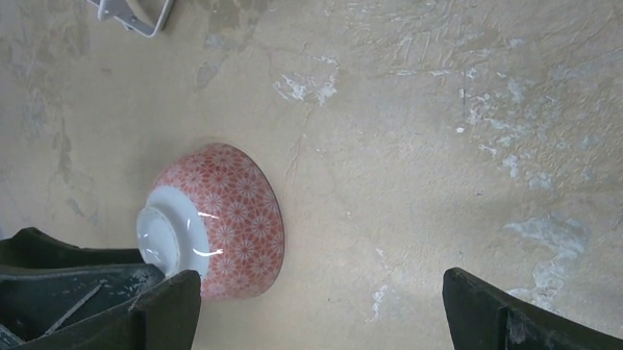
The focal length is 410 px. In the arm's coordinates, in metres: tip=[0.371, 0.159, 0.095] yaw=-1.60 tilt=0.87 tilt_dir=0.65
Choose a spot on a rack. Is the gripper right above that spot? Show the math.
Rack: at (120, 2)
Spot straight below the gripper: (417, 230)
Error right in the image ≈ -0.204 m
Error up in the image ≈ 0.135 m
Image right, in the arm's axes = (cos(yaw), sin(yaw)) = (cos(-1.60), sin(-1.60)) = (-0.029, -1.000)
Image up, in the arm's axes = (-sin(yaw), cos(yaw)) = (1.000, -0.029)
Move = error right × image right + error up × image up = -0.204 × (-0.029, -1.000) + 0.135 × (1.000, -0.029) = (0.141, 0.200) m
Target = tip + move = (0.371, 0.159) + (0.141, 0.200) = (0.512, 0.359) m
Distance to move = √(0.141² + 0.200²) = 0.245 m
Lined up (within 0.02 m)? 0.245 ≥ 0.02, so no
